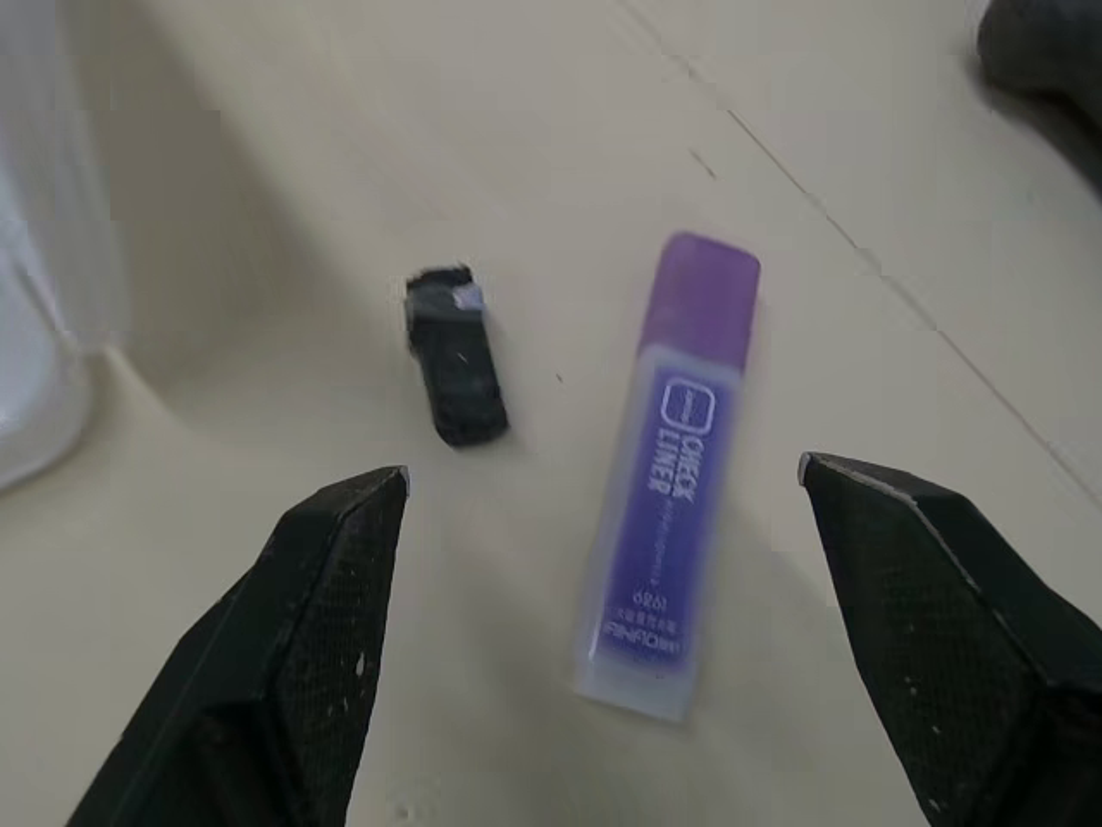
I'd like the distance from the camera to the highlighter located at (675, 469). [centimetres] Roughly 15.4 cm from the viewpoint.
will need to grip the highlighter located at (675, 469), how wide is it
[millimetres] I'd say 25 mm.
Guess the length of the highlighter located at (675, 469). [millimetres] I'd put the highlighter located at (675, 469) at 117 mm.
